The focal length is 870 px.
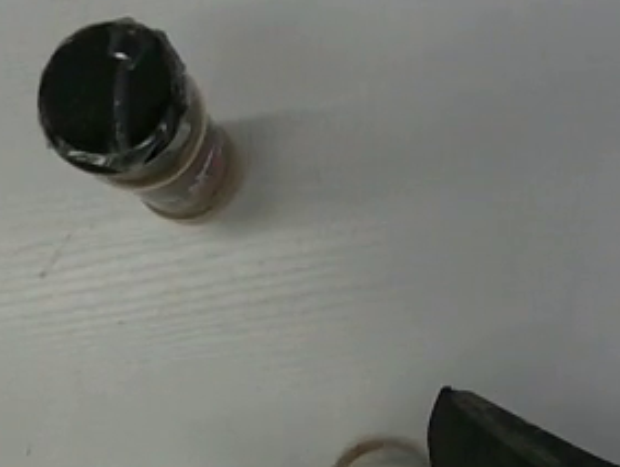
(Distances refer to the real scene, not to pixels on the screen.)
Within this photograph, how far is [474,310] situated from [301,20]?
122 mm

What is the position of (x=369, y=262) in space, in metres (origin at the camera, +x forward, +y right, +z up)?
(0.315, 0.020, -0.010)

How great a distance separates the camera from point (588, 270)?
0.310m

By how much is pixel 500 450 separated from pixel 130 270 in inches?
8.72

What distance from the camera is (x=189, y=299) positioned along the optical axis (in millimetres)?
318

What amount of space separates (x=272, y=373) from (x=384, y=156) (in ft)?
0.287

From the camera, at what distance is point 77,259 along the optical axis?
1.055ft

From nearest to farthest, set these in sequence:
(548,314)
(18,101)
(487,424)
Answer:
(487,424) < (548,314) < (18,101)

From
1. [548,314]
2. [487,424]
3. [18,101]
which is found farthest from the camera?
[18,101]

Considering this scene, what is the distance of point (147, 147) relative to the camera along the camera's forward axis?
0.718ft

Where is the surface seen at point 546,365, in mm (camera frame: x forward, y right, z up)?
(308, 79, -45)

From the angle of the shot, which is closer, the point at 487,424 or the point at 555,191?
the point at 487,424

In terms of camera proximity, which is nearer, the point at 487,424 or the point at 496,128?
the point at 487,424

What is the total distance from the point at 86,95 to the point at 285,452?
0.154m

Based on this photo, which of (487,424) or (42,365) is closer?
(487,424)

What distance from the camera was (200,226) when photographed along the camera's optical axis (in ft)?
1.051

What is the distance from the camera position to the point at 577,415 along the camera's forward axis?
30.5cm

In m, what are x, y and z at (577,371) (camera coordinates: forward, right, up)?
(0.307, 0.089, -0.047)

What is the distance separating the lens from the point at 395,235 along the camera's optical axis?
316mm

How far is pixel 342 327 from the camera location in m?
0.313

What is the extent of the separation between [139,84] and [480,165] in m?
0.142

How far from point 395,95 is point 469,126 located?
2.8cm

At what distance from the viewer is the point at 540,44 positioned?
320 millimetres
